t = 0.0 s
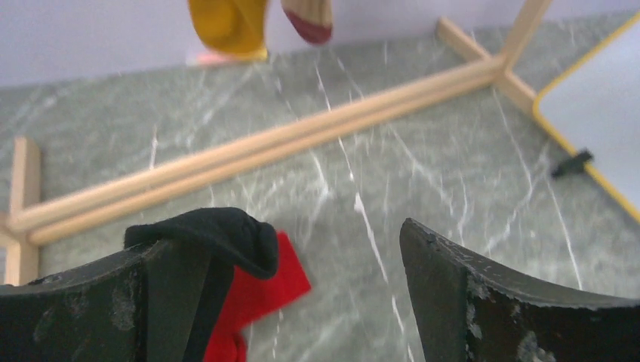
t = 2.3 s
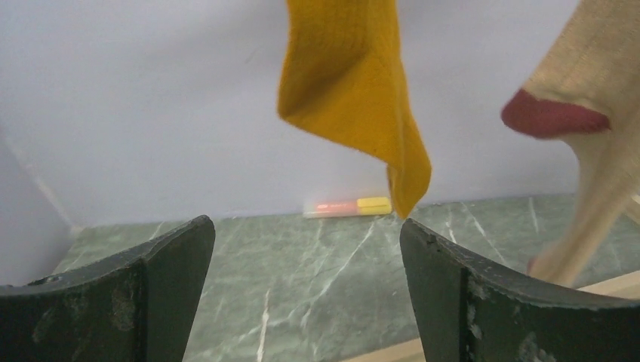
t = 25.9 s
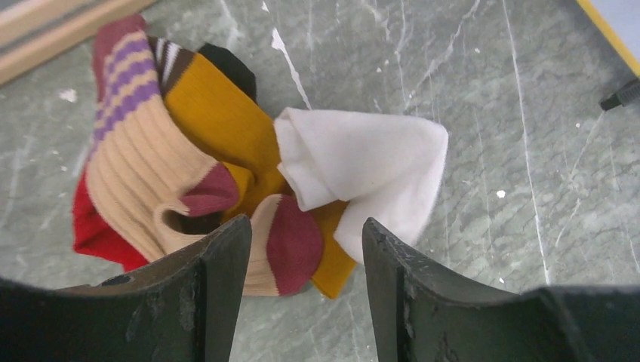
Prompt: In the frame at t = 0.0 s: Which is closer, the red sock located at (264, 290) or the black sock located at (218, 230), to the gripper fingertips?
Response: the black sock

